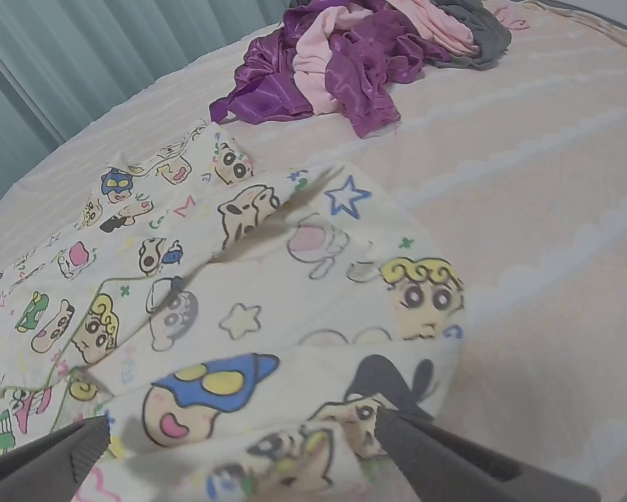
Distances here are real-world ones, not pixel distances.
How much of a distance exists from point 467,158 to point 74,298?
0.32m

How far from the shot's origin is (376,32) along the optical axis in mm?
285

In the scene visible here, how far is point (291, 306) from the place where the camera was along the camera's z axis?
0.14 m

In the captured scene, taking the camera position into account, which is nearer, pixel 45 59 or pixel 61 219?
pixel 61 219

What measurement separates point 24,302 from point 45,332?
0.290 ft

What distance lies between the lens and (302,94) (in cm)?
27.4

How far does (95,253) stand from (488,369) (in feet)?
0.94

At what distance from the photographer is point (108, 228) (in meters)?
0.22

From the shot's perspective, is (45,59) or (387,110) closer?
(387,110)

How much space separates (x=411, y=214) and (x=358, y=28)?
25.5cm

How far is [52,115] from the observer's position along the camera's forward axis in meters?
0.99

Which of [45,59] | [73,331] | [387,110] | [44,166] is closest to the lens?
[73,331]

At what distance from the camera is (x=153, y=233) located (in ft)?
0.65

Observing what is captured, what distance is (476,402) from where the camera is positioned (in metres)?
0.09

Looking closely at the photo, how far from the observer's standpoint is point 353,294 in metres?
0.13

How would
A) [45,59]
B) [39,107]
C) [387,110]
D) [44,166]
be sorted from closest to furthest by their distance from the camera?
[387,110] < [44,166] < [45,59] < [39,107]

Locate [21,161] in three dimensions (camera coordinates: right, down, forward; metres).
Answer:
(-1.600, -0.577, 1.025)

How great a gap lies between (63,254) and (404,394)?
32.0 centimetres

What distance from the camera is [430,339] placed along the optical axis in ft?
0.35

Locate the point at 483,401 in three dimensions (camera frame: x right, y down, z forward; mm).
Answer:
(66, 53, 94)

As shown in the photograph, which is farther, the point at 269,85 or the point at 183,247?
the point at 269,85

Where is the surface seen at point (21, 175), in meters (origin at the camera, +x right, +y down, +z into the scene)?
(-1.653, -0.509, 1.066)

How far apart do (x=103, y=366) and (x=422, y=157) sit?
0.25m
